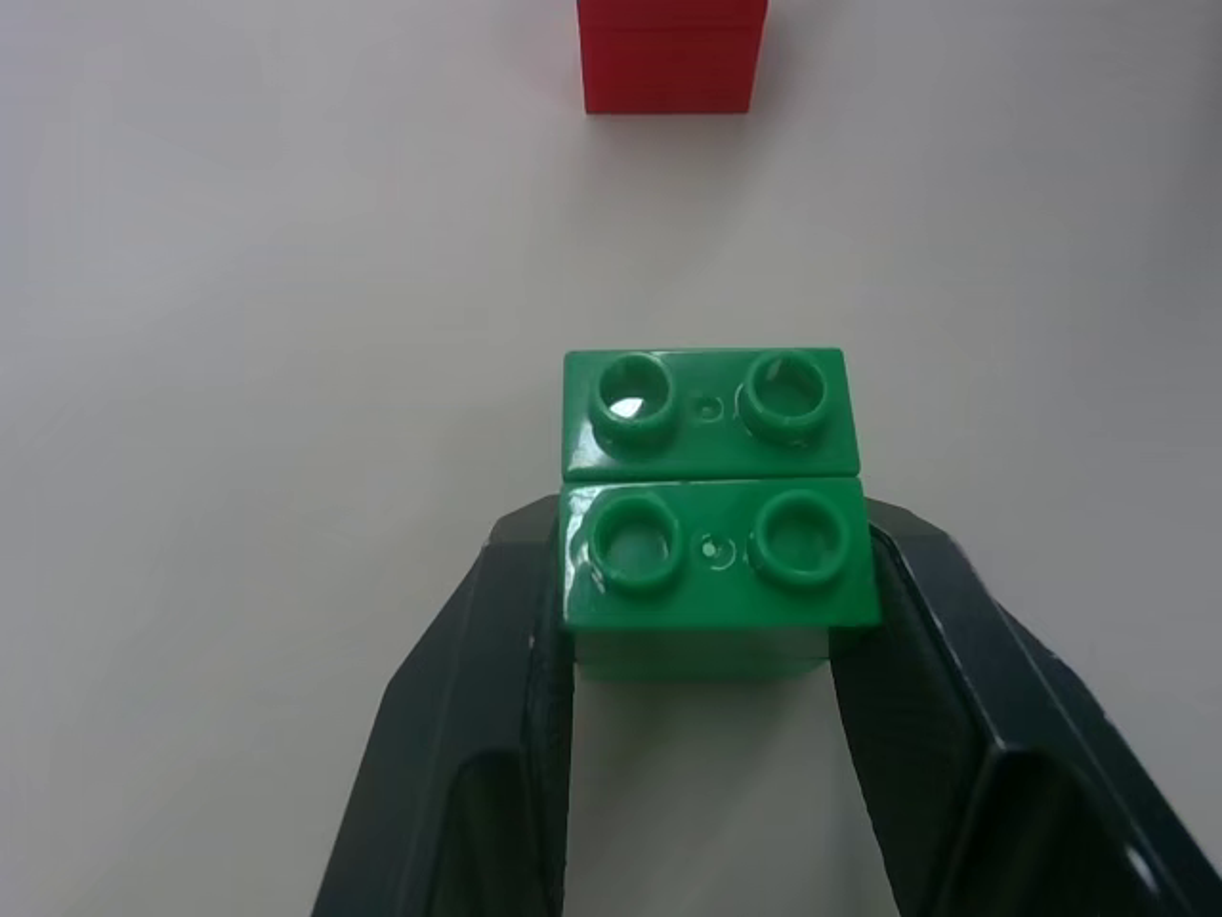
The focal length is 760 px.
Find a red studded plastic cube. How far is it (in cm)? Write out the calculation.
Position in the image: (673, 54)
Edges: (581, 57), (758, 57)
Apparent size = 758 - 581 = 177 px
Real size ≈ 3.2 cm
Depth = focal length · real size / apparent size = 760 · 3.2 / 177 = 13.7 cm
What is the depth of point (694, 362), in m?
0.09
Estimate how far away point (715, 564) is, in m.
0.08
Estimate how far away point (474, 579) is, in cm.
7.6
